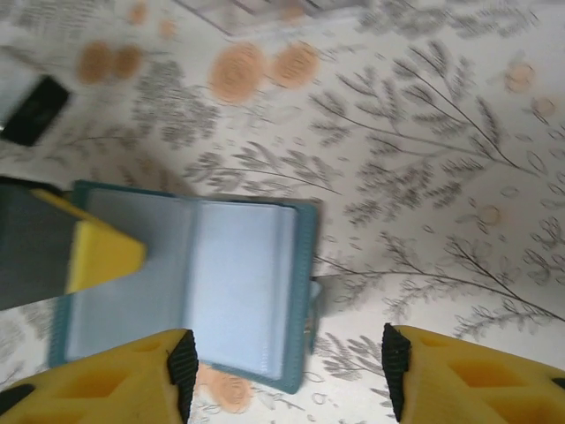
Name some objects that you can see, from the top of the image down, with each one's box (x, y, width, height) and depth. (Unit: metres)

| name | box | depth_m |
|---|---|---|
| white and black object | [0, 49, 70, 98] | 0.173 |
| black and yellow tool | [0, 181, 146, 129] | 0.158 |
| teal storage box | [49, 181, 270, 212] | 0.211 |

